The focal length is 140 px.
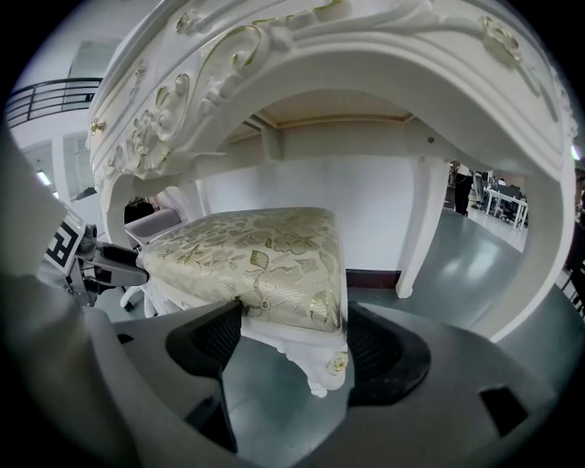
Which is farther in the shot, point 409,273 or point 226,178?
point 226,178

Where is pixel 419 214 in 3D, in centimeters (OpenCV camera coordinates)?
(38.8, -6.7, 33.6)

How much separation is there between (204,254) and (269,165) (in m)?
0.413

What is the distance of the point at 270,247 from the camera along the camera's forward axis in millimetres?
112

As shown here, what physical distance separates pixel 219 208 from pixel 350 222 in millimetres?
565

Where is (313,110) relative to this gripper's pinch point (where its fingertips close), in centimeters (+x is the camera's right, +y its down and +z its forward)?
(5.4, -33.3, 13.6)

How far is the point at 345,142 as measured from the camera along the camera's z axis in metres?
0.313

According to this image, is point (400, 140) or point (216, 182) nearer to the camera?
point (400, 140)

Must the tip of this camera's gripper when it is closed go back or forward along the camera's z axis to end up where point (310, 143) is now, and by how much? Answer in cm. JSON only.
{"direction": "forward", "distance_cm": 24.4}

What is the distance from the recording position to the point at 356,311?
0.067 meters

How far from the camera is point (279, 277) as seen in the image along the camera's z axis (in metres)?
0.087

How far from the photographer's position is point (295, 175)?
43.2 centimetres

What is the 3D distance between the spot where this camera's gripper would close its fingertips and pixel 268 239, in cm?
5.5

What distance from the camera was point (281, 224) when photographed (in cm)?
14.4

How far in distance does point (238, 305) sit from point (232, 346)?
0.089 feet

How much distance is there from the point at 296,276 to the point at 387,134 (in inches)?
15.83

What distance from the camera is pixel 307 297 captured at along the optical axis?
0.074 meters

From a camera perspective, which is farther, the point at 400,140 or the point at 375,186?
the point at 375,186

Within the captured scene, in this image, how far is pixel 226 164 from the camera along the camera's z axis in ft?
1.510

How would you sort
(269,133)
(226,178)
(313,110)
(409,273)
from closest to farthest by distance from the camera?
(313,110)
(269,133)
(409,273)
(226,178)

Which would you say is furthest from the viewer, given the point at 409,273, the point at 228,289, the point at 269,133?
the point at 409,273

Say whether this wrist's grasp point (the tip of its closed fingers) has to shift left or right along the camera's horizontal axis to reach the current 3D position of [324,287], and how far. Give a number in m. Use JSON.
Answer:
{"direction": "right", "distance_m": 0.027}

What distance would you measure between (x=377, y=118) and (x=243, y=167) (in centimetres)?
44.3

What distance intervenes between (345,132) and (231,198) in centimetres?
48.5

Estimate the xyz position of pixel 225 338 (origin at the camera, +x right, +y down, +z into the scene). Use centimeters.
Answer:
(-3.8, 5.8, 6.3)

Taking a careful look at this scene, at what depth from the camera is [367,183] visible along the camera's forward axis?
1.258 feet

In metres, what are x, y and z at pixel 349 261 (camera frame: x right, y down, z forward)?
(0.235, 0.107, 0.545)
